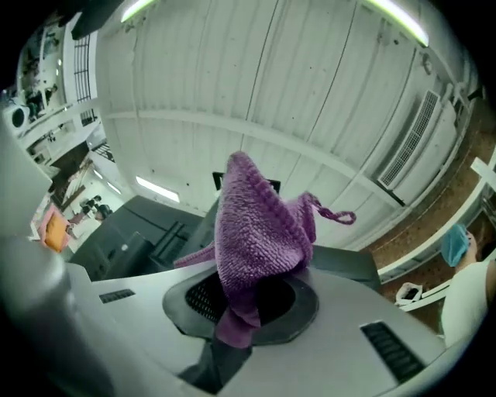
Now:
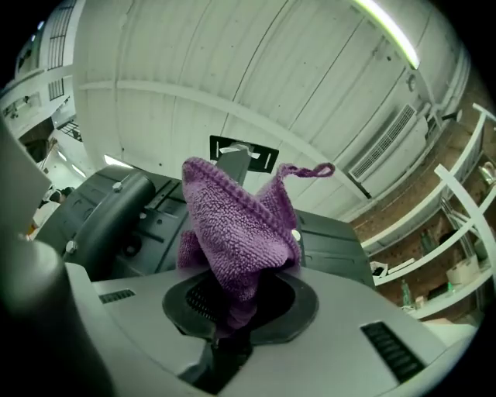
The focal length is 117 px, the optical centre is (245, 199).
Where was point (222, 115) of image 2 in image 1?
[237, 136]
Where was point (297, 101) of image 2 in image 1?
[311, 110]
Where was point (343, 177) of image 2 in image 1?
[372, 186]
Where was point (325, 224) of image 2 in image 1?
[335, 262]
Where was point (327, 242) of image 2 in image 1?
hidden
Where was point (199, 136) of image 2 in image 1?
[219, 157]
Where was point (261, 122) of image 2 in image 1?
[276, 139]
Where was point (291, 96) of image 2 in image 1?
[304, 106]
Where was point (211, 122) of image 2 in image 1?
[229, 144]
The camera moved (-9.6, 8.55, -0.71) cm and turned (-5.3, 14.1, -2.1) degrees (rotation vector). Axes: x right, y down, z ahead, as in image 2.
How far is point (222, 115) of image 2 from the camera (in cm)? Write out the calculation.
Match in image 1: (237, 136)
Lens distortion: too large to triangulate
Depth by eye ≈ 119.8 cm
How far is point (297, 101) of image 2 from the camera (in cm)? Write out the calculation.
Match in image 1: (311, 110)
Lens distortion: too large to triangulate
Depth by eye ≈ 99.3 cm
